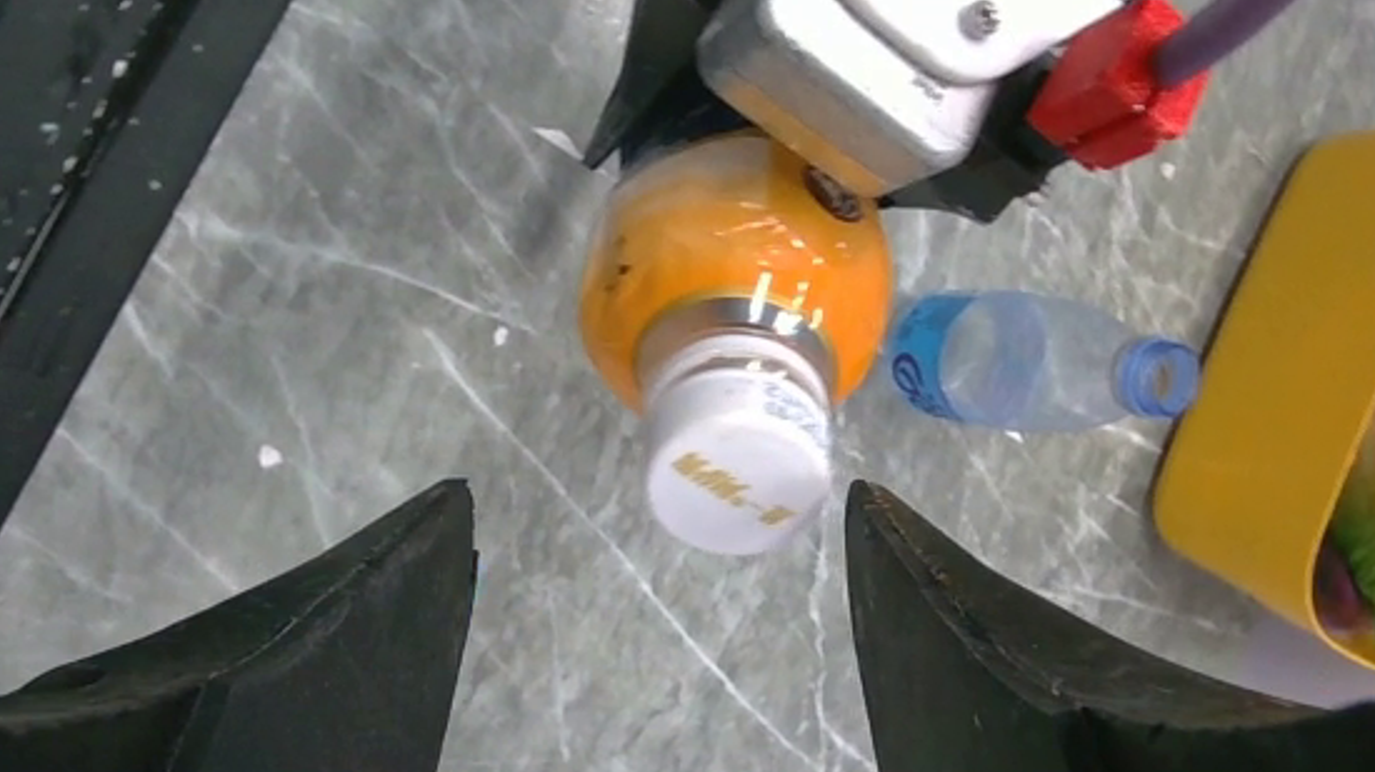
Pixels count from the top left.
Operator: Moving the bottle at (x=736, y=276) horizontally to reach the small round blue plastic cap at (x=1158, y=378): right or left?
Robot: right
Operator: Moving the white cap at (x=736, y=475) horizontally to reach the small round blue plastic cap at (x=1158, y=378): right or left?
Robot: right
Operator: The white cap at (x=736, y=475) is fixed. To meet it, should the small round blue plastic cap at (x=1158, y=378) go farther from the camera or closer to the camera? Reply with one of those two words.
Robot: closer
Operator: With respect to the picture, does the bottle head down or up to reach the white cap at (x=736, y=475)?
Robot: down
